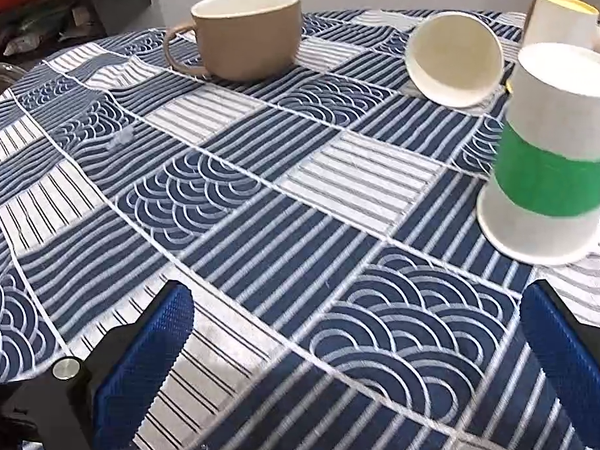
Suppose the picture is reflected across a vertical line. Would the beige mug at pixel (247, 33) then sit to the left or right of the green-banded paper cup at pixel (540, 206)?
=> Right
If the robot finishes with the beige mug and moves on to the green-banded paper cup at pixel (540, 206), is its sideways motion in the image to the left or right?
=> Right
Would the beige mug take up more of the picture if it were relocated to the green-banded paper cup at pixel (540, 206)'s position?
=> Yes
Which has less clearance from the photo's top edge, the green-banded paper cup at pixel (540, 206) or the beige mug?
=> The beige mug
